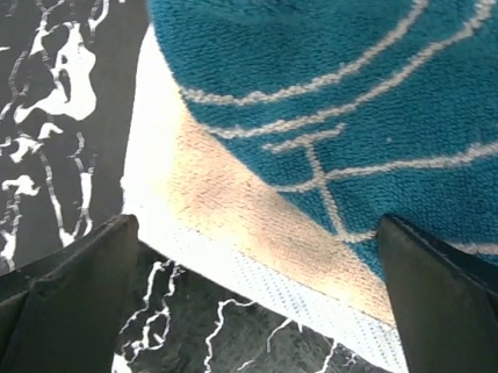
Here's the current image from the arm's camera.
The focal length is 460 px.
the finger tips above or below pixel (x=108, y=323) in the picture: above
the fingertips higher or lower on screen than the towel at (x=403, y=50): lower
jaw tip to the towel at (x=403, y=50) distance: 70 mm
